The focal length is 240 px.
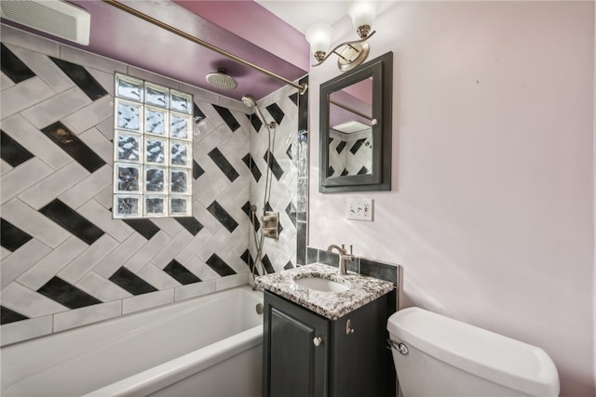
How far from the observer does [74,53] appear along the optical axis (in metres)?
1.37

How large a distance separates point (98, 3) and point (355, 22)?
1143 millimetres

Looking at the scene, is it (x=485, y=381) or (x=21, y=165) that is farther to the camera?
(x=21, y=165)

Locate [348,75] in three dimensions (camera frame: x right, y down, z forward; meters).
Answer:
(0.29, -0.70, 1.36)

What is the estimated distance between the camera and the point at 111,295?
1.51m

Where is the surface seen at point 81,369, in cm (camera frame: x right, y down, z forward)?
(-123, 98, 135)

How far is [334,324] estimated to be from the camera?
2.80 ft

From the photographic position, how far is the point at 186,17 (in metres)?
1.12

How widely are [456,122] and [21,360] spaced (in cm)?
239

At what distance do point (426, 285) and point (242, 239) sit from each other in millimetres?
1525

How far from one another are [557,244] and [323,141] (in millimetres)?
1107

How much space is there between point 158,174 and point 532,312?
208 centimetres

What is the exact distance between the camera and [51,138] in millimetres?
1318

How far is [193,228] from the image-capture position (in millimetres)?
1839

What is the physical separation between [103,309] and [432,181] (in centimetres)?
201

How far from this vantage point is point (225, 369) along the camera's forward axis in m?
1.18

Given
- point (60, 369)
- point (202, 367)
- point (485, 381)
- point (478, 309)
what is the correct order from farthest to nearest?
point (60, 369) > point (202, 367) > point (478, 309) > point (485, 381)

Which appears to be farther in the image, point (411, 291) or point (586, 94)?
point (411, 291)

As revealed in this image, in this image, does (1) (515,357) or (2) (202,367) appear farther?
(2) (202,367)

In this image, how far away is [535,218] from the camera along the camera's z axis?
795mm

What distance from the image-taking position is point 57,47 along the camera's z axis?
1326mm

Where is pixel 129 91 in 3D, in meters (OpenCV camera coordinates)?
(-1.12, -0.71, 1.58)

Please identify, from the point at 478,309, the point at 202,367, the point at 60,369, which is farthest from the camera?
the point at 60,369
